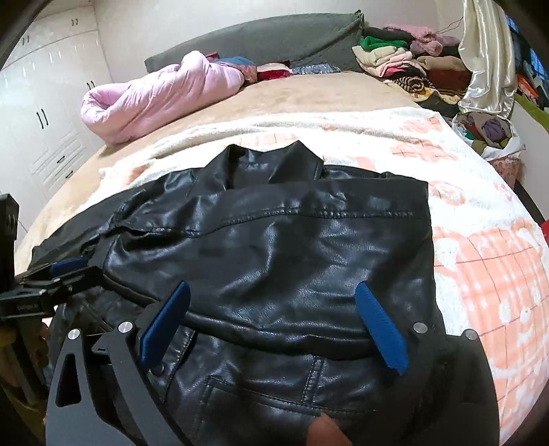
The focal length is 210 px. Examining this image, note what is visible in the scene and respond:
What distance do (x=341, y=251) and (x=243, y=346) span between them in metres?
0.110

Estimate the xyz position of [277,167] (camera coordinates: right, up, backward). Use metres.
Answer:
(0.005, 0.076, -0.270)

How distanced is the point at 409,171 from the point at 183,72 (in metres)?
1.001

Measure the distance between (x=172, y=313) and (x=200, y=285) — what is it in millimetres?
91

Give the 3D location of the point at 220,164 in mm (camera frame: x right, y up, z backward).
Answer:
(-83, 96, -317)

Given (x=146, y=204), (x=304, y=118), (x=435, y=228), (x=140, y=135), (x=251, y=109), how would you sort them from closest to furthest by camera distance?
(x=435, y=228) → (x=146, y=204) → (x=304, y=118) → (x=251, y=109) → (x=140, y=135)

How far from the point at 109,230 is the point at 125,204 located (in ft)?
0.245

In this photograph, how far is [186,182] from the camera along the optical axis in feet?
1.063

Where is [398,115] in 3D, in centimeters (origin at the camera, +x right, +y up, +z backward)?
(34.4, 30.3, -44.6)

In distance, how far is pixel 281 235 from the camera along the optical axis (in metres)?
0.181

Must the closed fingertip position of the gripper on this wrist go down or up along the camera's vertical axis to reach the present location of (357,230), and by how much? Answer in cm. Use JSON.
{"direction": "up", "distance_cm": 3.2}

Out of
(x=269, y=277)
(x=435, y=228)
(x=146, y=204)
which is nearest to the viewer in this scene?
(x=269, y=277)

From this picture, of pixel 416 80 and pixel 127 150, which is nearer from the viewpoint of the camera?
pixel 127 150

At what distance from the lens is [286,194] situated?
0.696 feet

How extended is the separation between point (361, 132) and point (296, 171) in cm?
23.2

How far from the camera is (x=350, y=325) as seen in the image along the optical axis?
0.410ft

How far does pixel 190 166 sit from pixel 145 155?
0.718 feet

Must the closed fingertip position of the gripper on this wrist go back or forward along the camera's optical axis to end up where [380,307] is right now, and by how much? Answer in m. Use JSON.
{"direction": "back", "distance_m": 0.048}

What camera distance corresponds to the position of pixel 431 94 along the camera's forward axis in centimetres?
87.9

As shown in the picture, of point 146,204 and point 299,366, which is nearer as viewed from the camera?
point 299,366

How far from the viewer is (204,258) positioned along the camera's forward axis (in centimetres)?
19.6

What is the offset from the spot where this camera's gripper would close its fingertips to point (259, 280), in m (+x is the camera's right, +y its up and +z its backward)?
(-0.012, -0.007, -0.033)

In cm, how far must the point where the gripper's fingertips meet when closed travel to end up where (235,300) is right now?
4.8

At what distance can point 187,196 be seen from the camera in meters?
0.292

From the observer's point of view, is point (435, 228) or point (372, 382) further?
point (435, 228)

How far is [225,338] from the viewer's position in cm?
14.9

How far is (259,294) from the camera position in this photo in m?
0.157
